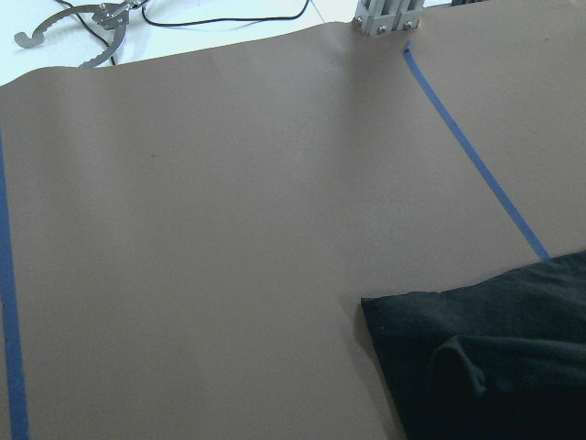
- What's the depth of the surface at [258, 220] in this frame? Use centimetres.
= 34.5
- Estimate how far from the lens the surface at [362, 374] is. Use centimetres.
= 29.5
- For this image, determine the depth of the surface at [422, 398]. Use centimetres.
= 28.7
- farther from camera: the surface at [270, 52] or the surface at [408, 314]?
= surface at [270, 52]
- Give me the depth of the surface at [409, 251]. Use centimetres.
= 34.5
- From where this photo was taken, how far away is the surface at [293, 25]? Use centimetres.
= 62.7
